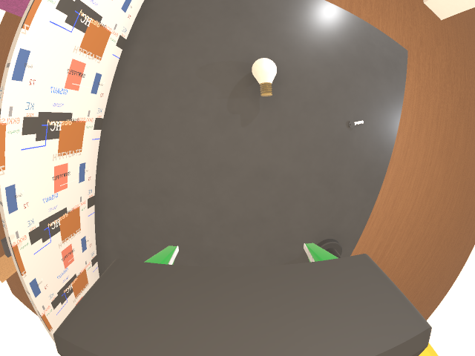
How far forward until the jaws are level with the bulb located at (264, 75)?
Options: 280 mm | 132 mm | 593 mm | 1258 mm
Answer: 280 mm
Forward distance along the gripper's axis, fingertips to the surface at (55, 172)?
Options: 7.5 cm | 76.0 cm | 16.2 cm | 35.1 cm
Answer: 16.2 cm
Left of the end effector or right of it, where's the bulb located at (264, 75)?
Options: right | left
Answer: right
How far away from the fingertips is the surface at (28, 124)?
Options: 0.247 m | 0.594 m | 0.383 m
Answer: 0.383 m
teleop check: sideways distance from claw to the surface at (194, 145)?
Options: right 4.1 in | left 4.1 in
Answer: left 4.1 in
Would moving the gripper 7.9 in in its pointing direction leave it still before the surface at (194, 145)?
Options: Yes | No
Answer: Yes
